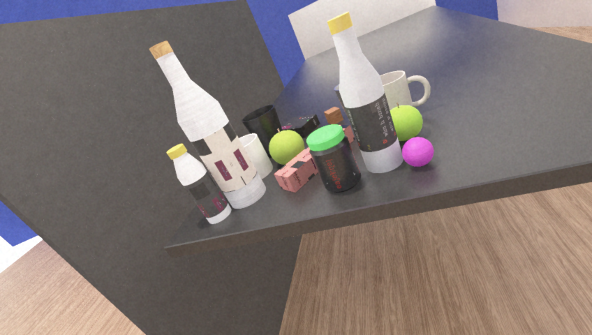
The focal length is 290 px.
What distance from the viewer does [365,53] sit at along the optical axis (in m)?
1.289

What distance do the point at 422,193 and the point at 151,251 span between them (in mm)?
709

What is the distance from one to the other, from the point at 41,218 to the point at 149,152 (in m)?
0.321

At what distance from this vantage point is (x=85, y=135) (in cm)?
68.8

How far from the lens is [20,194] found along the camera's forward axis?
1.796ft

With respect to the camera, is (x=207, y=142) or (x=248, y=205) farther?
(x=248, y=205)

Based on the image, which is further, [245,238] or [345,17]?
[245,238]

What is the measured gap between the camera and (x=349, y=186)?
43.7 centimetres

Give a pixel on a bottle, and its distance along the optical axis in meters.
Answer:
(211, 133), 0.471 meters

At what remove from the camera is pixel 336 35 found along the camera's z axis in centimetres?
37.4

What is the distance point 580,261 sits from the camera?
99.4 centimetres

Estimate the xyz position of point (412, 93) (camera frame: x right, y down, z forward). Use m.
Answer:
(0.273, -0.172, 0.668)

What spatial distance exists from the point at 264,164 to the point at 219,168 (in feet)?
0.429

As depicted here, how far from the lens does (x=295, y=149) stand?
576mm

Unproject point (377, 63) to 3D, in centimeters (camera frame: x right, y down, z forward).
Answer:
(29.6, -37.7, 104.1)

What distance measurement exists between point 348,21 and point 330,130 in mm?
145

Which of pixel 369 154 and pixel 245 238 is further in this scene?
pixel 245 238

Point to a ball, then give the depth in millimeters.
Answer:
(417, 151), 399 millimeters

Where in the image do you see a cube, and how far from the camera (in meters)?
(334, 116), 0.698 meters

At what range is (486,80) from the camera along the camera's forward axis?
57.2 cm
